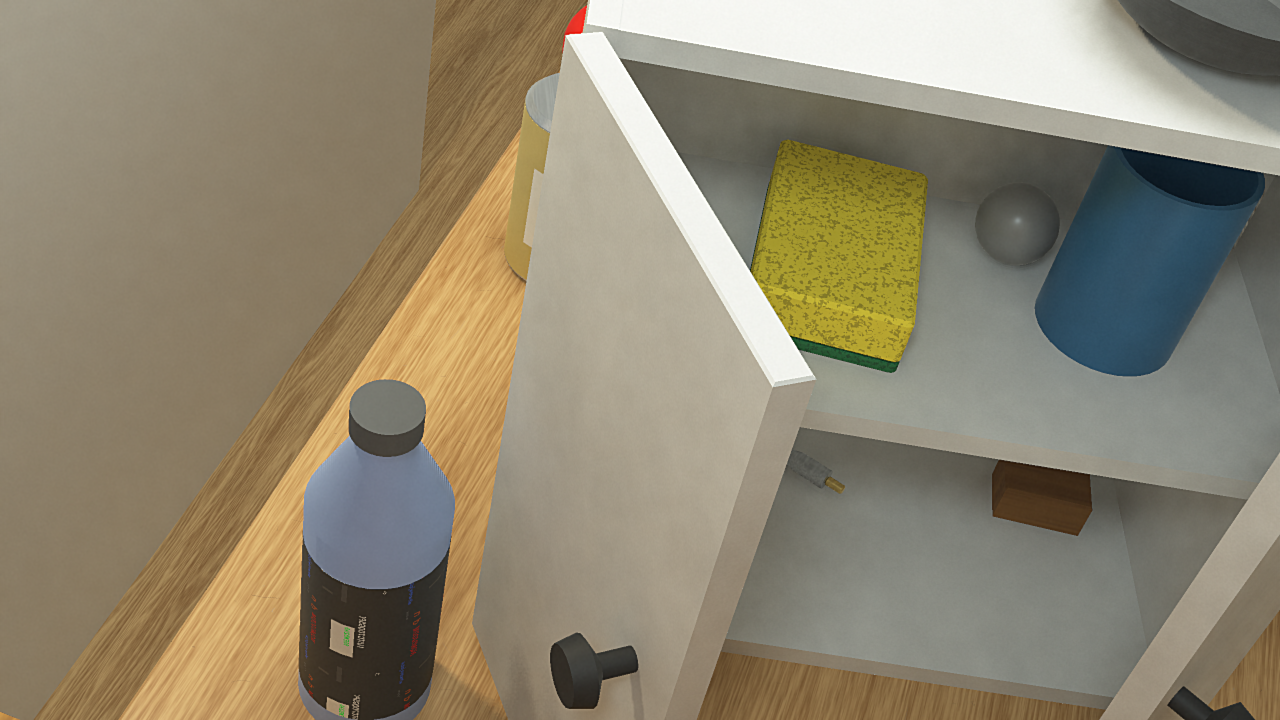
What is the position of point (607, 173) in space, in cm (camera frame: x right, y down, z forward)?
(-1.1, -6.3, 53.6)

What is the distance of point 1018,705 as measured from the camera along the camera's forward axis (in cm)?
81.9

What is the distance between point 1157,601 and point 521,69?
174.8cm

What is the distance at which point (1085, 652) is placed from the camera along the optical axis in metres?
0.836

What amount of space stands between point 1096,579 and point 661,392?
44.0 centimetres

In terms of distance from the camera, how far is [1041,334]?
2.447 feet

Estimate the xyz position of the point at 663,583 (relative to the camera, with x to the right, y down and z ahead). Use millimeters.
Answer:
(8, 77, 547)

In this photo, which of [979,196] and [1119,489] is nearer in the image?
[979,196]

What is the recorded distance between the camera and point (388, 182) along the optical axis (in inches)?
80.63

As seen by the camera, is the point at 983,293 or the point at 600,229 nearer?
the point at 600,229

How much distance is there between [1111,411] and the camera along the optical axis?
0.717m

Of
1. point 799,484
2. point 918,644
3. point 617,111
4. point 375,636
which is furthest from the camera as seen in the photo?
point 799,484

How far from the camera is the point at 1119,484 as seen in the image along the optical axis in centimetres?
92.0

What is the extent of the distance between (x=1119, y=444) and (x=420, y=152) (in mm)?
1555

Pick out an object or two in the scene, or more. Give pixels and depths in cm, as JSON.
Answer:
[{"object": "mug", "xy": [1142, 257], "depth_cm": 68.8}, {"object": "bottle", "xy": [374, 563], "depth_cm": 65.1}]

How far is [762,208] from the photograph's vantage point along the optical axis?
0.778 m

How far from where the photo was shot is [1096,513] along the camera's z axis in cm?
90.8

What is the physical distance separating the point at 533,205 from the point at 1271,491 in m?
0.519
